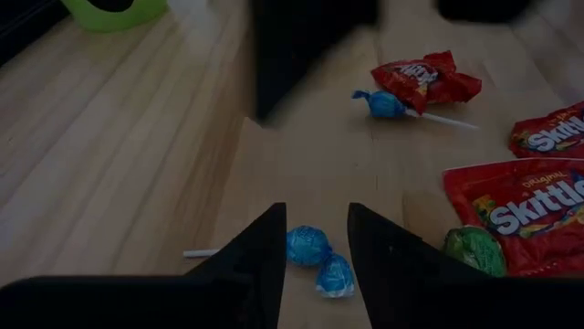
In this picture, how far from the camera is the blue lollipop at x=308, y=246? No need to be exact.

The blue lollipop at x=308, y=246 sits 15 centimetres from the camera.

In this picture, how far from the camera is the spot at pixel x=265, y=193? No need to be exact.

The spot at pixel x=265, y=193 sits 19 centimetres from the camera.

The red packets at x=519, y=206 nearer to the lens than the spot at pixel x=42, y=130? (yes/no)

yes

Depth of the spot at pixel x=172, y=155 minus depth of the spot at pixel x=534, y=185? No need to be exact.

Relative to the spot at pixel x=534, y=185, the spot at pixel x=172, y=155 is further back by 5 centimetres.

